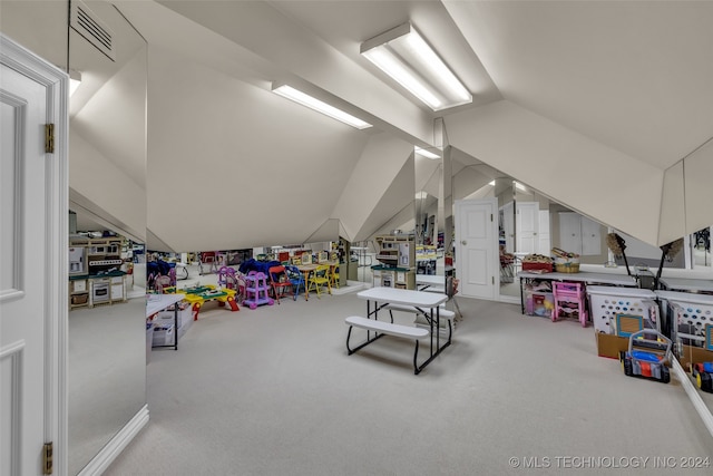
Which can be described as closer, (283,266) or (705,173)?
(705,173)

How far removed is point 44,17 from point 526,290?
18.7 feet

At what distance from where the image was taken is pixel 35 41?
4.41 ft

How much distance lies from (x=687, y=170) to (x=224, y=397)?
13.9 feet

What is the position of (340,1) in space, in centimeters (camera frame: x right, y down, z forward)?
(-11, -168, 220)

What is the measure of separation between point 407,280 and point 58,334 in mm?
3669

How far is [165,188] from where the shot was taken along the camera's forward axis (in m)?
3.99

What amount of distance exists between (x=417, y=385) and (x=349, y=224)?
437 cm

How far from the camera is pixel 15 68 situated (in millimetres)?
1235

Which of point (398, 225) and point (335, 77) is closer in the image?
point (335, 77)

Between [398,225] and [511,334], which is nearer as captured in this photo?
[511,334]

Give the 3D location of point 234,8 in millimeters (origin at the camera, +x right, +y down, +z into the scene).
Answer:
(-794, -1493, 2014)

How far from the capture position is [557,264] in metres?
4.80

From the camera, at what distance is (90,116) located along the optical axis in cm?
169

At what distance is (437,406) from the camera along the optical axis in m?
2.38

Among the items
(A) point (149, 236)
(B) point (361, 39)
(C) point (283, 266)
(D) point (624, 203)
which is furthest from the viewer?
(C) point (283, 266)

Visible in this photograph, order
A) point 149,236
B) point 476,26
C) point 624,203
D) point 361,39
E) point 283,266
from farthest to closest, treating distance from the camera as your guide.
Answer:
1. point 283,266
2. point 149,236
3. point 624,203
4. point 361,39
5. point 476,26

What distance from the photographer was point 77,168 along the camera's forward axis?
5.21 ft

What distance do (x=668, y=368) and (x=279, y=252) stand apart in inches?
244

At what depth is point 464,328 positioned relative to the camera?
4270 mm

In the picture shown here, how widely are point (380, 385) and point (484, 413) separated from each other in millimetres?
849

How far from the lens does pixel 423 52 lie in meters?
2.81

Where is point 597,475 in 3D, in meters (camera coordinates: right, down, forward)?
(1.33, 1.31, 1.71)
